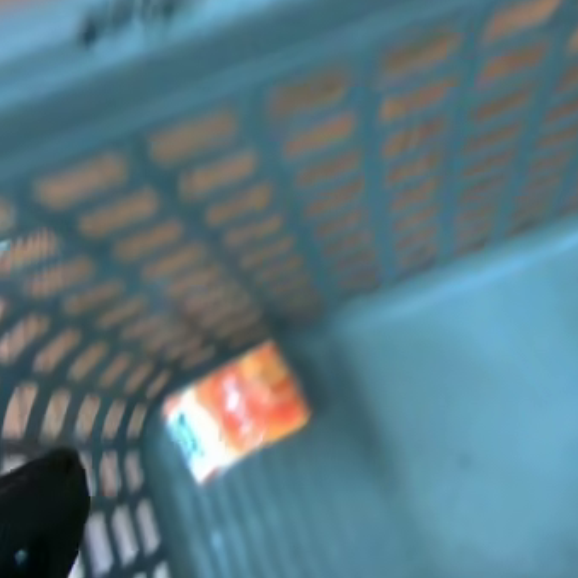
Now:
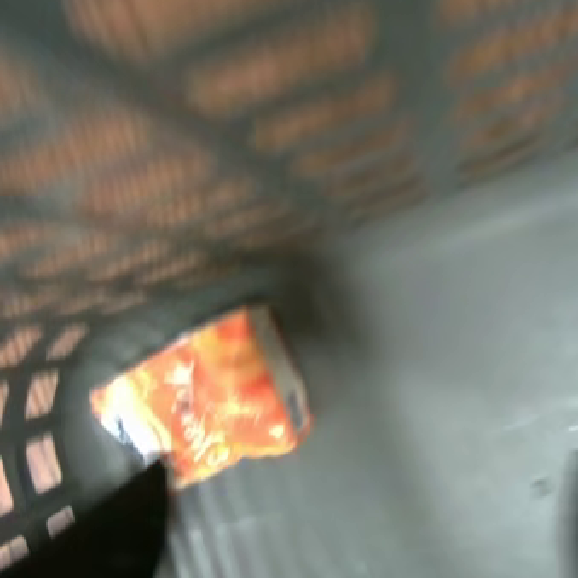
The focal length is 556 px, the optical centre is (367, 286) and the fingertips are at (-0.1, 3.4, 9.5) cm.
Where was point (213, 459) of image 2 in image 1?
[249, 436]
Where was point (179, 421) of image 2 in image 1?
[228, 414]
